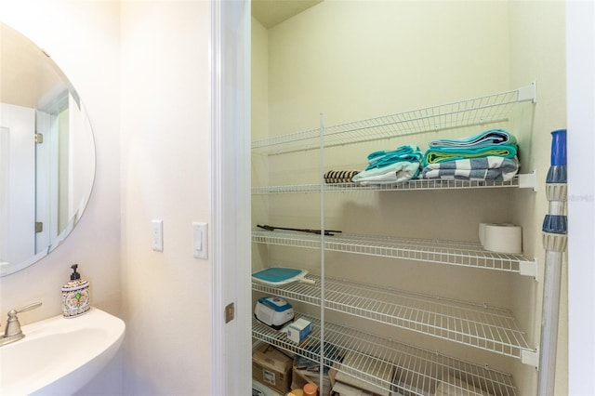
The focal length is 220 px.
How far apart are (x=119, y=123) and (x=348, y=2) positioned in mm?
1516

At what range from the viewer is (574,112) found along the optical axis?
16.2 inches

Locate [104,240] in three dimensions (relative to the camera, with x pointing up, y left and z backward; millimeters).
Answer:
(-192, 874, -1019)

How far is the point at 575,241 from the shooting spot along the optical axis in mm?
401

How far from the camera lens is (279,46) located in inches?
67.7

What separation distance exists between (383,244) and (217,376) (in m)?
0.95

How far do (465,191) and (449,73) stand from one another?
2.02ft

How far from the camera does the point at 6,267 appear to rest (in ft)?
2.57

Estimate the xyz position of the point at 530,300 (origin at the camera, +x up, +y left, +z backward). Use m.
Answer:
(-0.35, -0.80, -0.77)

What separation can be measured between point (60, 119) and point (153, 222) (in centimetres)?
56

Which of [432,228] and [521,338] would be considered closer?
[521,338]

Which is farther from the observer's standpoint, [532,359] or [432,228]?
[432,228]

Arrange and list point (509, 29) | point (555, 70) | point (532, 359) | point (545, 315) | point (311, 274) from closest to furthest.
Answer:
point (545, 315) < point (555, 70) < point (532, 359) < point (509, 29) < point (311, 274)

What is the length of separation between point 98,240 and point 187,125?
2.27 ft

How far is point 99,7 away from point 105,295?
1.28m

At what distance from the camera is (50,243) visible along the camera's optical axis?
2.86 feet

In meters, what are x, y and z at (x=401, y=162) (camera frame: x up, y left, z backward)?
(0.16, -0.47, -1.01)

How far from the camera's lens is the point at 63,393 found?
61 cm

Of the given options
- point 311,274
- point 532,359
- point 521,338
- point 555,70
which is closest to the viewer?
point 555,70

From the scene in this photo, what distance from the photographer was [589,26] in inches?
15.1

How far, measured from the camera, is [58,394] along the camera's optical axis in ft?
1.98

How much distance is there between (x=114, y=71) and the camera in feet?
3.41

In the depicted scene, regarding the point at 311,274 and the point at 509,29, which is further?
the point at 311,274
